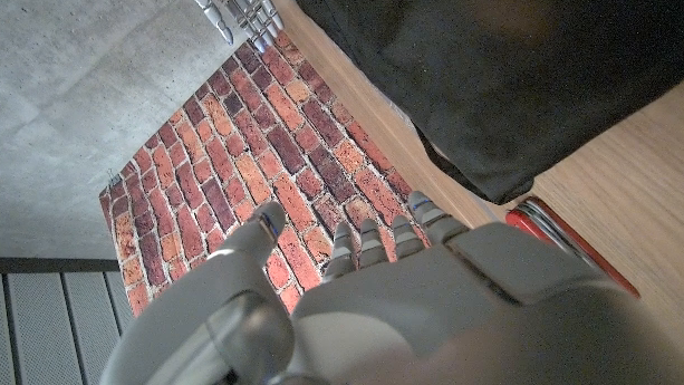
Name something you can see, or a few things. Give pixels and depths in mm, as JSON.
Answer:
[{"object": "apron", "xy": [519, 71], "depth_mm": 180}]

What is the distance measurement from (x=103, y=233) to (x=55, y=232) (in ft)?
0.571

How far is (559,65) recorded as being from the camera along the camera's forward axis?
15.6 centimetres

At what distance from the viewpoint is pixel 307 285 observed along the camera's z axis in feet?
2.101

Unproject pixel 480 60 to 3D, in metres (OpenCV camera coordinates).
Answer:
(0.109, -0.096, 0.204)

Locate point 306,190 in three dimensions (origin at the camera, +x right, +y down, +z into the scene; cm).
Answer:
(-10.5, -0.5, 72.3)

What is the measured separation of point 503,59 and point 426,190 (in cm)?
38.2

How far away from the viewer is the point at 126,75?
879 mm

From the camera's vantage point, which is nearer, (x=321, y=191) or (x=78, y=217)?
(x=321, y=191)

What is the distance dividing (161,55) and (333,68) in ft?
2.338

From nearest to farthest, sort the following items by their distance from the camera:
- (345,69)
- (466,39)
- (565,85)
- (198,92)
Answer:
(565,85), (466,39), (345,69), (198,92)

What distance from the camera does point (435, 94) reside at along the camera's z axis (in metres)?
0.280

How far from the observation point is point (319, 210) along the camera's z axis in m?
0.693

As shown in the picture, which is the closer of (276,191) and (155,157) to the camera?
(276,191)

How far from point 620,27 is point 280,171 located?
2.352ft

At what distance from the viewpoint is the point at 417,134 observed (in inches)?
15.97

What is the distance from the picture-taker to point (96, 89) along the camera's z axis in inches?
33.81

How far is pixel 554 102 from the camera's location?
0.556ft
